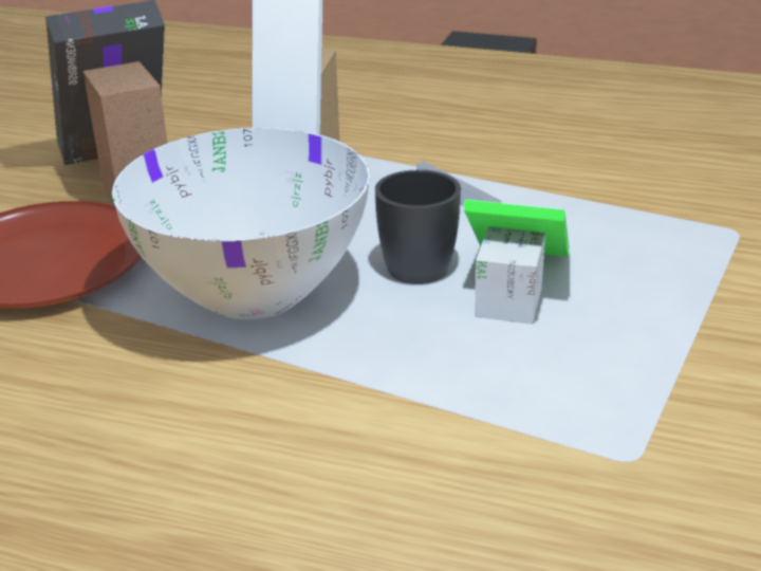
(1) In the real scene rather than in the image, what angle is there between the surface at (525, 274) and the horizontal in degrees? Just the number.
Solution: 90
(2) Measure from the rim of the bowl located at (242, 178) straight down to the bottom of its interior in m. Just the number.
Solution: 0.10
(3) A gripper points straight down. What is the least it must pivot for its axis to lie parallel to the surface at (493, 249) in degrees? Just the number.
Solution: 90
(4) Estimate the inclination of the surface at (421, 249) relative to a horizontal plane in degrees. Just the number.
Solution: 84
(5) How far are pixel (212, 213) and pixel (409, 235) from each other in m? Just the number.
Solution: 0.18
